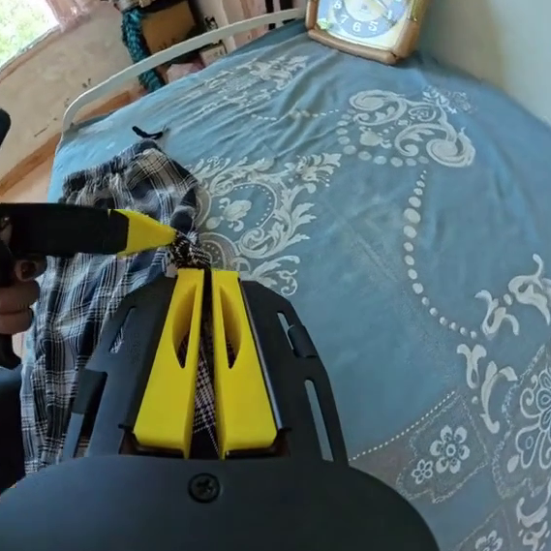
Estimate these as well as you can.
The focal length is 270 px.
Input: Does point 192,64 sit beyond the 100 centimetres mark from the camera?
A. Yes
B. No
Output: A. Yes
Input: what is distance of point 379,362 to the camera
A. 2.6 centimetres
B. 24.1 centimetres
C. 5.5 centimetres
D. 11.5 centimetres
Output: B. 24.1 centimetres
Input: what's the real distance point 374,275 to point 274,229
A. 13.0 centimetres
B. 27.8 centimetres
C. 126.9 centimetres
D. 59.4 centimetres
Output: A. 13.0 centimetres
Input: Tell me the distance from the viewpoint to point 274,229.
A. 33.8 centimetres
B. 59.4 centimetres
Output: A. 33.8 centimetres
